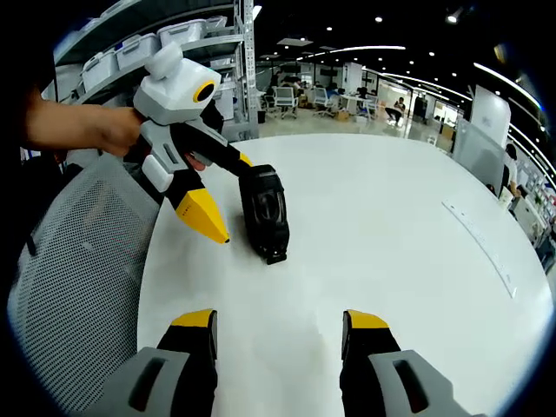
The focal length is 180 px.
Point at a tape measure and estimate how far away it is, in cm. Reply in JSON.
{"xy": [264, 209], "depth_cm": 19.2}
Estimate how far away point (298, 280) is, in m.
0.19
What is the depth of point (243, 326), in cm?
15.6
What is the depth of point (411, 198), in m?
0.31
